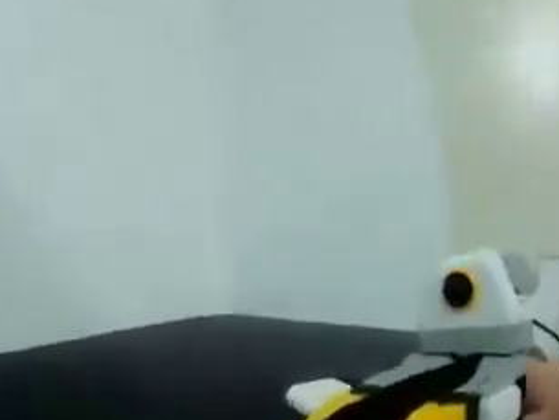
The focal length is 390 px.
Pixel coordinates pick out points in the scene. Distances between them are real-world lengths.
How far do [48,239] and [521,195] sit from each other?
79.4 cm

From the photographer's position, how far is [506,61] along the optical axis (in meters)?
0.608

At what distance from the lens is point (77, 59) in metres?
0.575

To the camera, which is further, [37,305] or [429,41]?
[429,41]

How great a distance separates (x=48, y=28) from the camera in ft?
1.723

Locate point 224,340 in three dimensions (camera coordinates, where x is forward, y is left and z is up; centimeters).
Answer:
(57.9, 8.4, -20.3)

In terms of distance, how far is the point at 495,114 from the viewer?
623mm

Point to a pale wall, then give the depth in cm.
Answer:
(76,81), 57.4 cm

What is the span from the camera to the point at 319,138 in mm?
788

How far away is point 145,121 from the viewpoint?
2.300ft

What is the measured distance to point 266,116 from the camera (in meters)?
0.849

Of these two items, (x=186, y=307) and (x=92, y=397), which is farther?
(x=186, y=307)

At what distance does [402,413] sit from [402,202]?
0.546 meters

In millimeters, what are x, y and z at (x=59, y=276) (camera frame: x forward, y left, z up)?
(535, 345, -94)

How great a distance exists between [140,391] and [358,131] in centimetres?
61.1

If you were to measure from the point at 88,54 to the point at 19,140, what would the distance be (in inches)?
8.29

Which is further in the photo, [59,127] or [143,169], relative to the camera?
[143,169]

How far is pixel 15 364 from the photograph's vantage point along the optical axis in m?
0.379
